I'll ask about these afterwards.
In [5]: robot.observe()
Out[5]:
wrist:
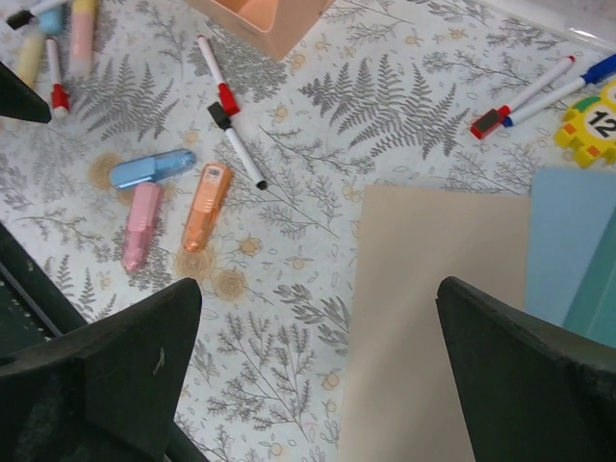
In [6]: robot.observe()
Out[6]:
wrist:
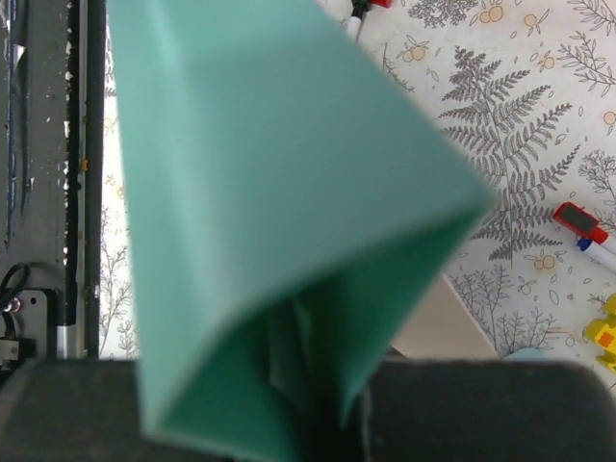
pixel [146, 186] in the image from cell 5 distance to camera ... 40.2 cm
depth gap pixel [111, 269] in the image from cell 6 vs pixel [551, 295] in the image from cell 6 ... 8.3 cm
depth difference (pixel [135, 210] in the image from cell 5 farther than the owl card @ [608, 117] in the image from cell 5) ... 8.2 cm
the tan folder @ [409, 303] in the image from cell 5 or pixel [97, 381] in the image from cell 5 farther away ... the tan folder @ [409, 303] in the image from cell 5
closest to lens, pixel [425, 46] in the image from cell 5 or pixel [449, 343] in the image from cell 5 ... pixel [449, 343] in the image from cell 5
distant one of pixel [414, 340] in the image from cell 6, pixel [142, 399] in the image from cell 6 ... pixel [414, 340] in the image from cell 6
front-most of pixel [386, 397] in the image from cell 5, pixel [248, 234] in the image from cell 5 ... pixel [386, 397] in the image from cell 5
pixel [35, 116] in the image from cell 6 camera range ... 38.7 cm
